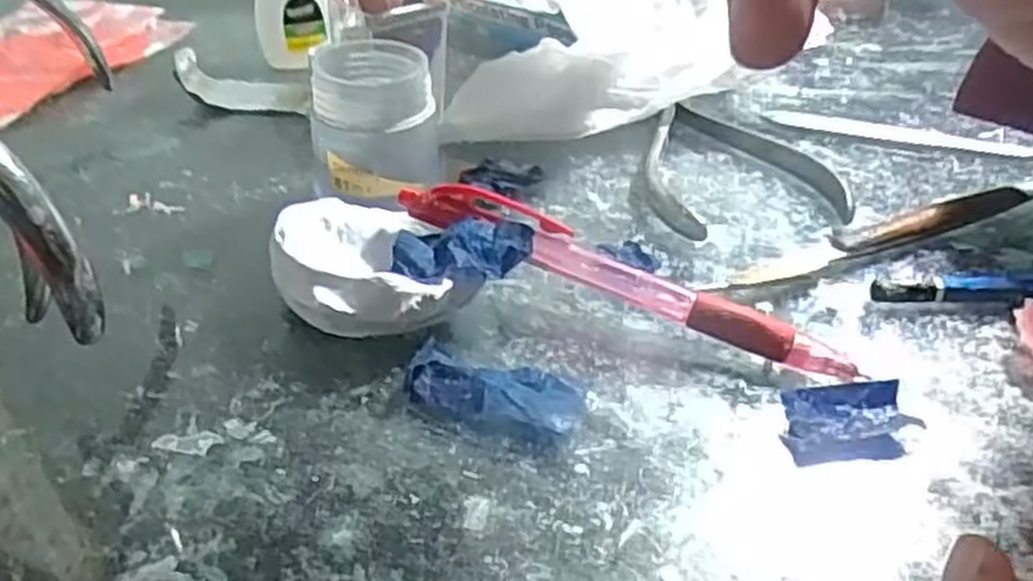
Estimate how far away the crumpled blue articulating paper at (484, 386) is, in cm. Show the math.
Endpoints: (408, 368), (581, 418)
Real span ≈ 4.6 cm
Apparent span = √((581 − 408)² + (418 − 368)²) = 180 px
Focal length ≈ 870 px
Depth = focal length × real span / apparent span = 870 × 4.6 / 180 = 22.2 cm
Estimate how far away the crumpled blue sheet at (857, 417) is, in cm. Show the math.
Endpoints: (783, 434), (918, 423)
Real span ≈ 3.4 cm
Apparent span = √((918 − 783)² + (434 − 423)²) = 135 px
Depth = focal length × real span / apparent span = 870 × 3.4 / 135 = 21.9 cm
